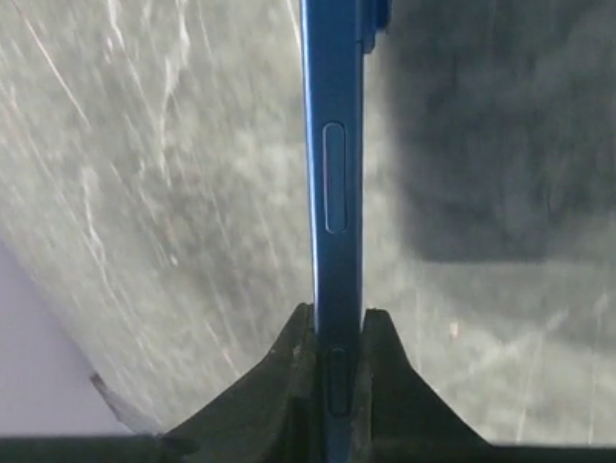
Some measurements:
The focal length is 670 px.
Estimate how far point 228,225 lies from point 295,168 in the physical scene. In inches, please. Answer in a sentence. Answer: Point 295,168 and point 228,225 sit about 3.0 inches from each other.
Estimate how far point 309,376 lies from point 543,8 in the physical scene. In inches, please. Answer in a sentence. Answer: Point 543,8 and point 309,376 sit about 3.1 inches from each other.
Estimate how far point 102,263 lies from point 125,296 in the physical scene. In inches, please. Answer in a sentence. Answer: Point 125,296 and point 102,263 sit about 1.1 inches from each other.
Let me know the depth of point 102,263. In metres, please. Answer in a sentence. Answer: Point 102,263 lies at roughly 0.495 metres from the camera.
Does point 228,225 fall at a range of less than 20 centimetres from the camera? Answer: no
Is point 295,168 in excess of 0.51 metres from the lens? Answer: no
